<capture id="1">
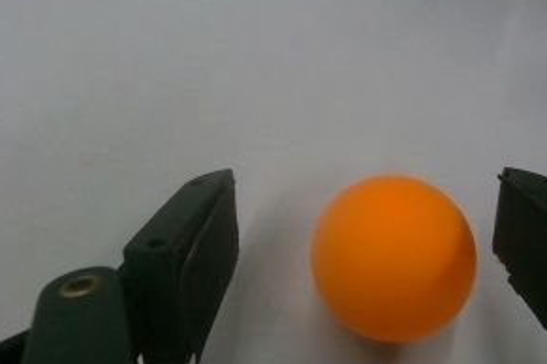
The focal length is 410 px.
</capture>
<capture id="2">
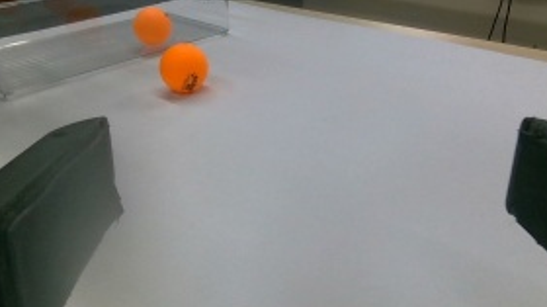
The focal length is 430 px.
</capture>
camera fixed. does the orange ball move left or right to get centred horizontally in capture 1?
Left.
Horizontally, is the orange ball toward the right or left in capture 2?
Left.
